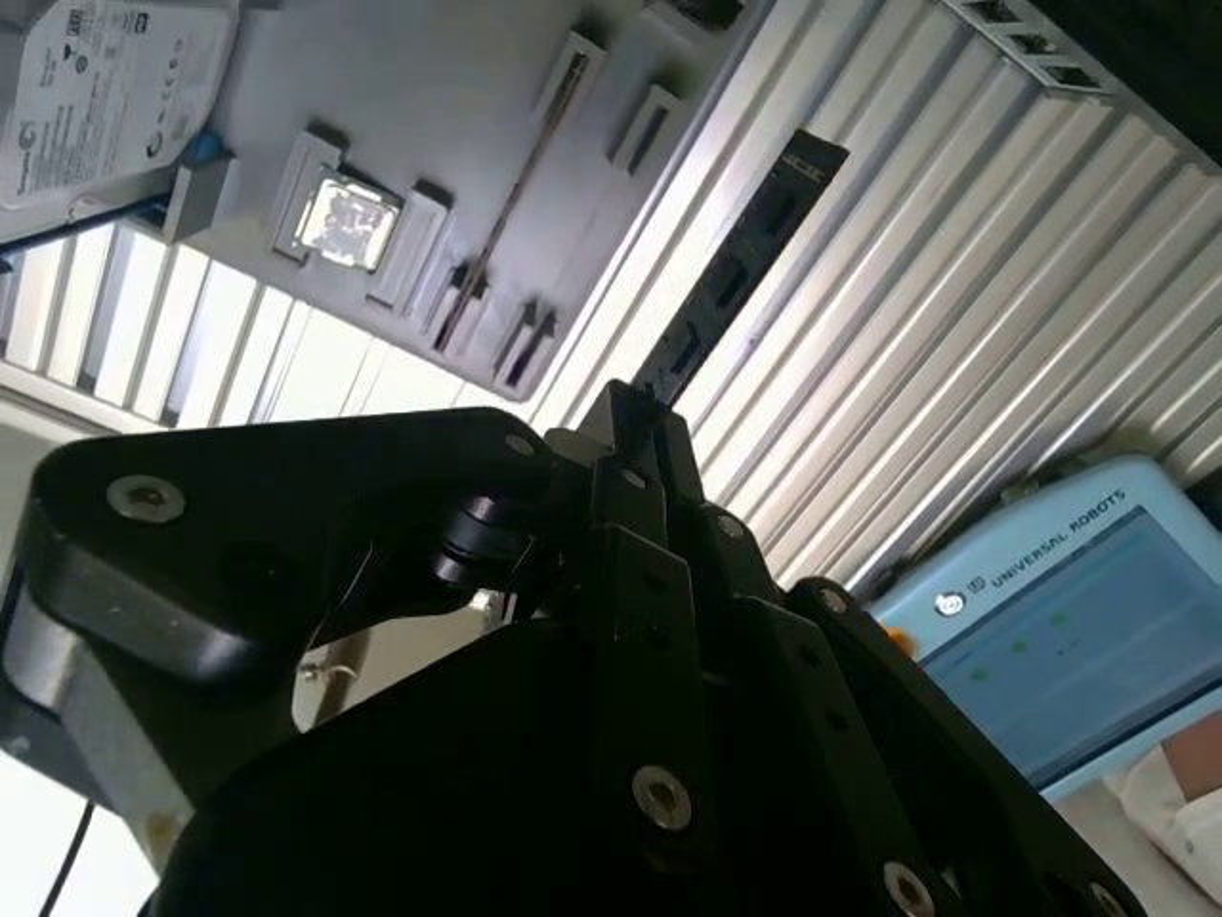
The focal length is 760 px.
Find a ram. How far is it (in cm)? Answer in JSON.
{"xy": [741, 256], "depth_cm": 13.8}
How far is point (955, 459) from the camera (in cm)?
40.8
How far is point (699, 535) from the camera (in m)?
0.120
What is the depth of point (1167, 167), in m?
0.335
